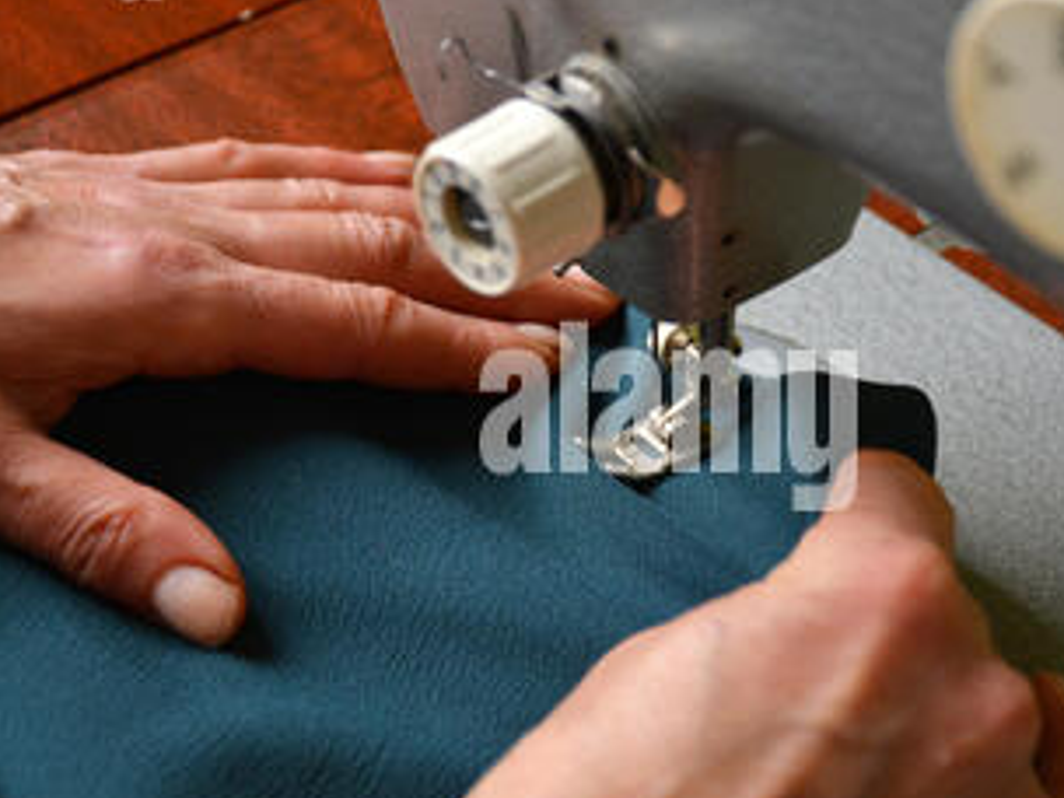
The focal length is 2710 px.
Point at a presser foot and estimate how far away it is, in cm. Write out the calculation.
Position in the image: (691, 404)
Opposite edges: (624, 481), (736, 334)
Size in pixels = sqrt((736 - 624)^2 + (481 - 334)^2) = 185 px
Actual size: about 2.8 cm
Depth = focal length * actual size / size in pixels = 2710 * 2.8 / 185 = 41.0 cm
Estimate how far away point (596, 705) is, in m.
0.344
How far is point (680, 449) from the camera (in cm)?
41.6
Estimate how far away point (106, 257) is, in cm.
42.2
